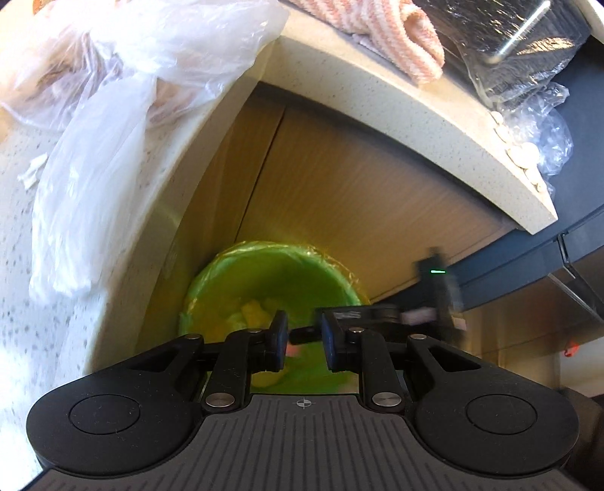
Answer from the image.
1. Depth reading at the spot at pixel (412, 233), in inches?
Roughly 15.9in from the viewpoint.
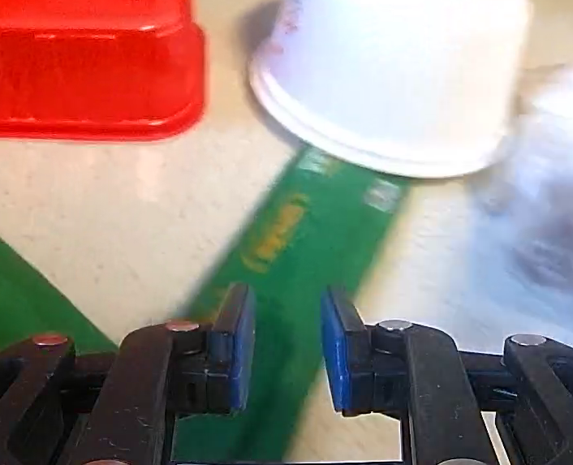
2. Depth reading at the spot at pixel (376, 342), in inches?
Roughly 4.4in from the viewpoint.
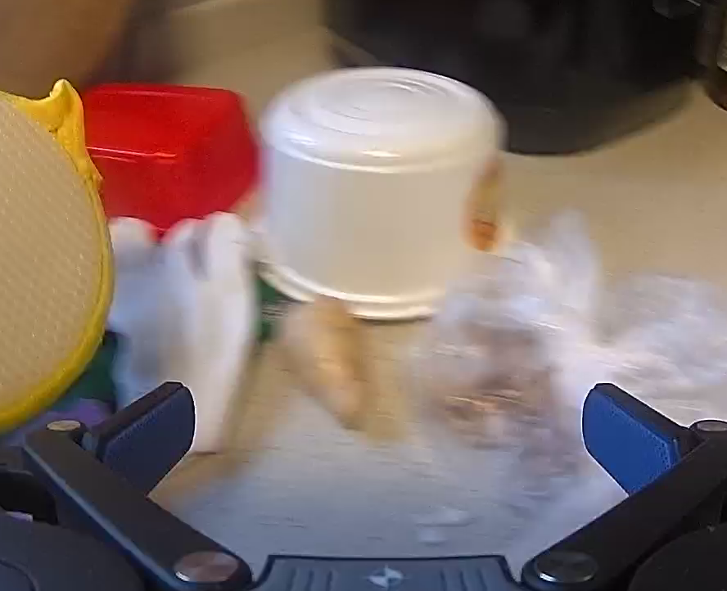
3. Depth reading at the spot at pixel (241, 143), in inches?
Roughly 14.7in from the viewpoint.
